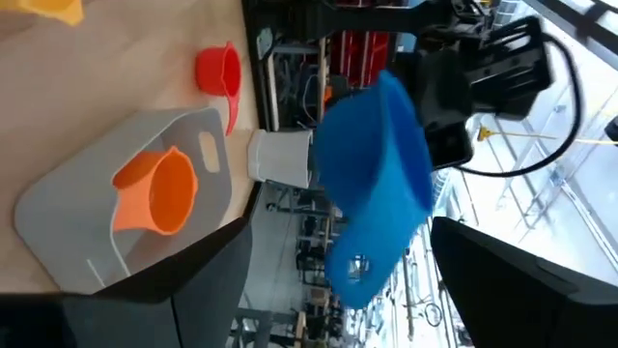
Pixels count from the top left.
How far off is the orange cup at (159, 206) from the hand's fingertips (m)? Roughly 0.287 m.
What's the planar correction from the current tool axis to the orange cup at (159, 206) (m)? Left: 0.174 m; down: 0.094 m.
